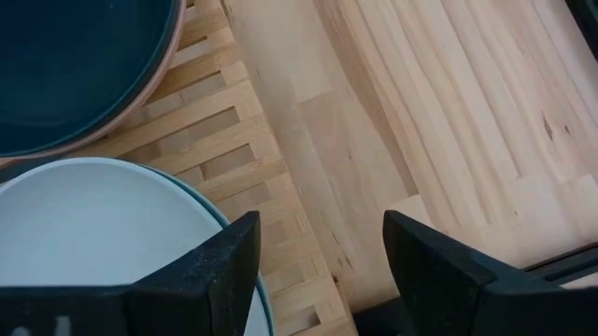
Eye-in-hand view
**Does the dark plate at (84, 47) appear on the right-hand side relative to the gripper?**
No

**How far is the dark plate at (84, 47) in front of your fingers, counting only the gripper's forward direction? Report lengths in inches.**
3.9 in forward.

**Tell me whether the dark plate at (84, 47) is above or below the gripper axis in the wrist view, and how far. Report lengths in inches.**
About 2.4 in up.

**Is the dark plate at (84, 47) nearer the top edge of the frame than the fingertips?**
Yes.

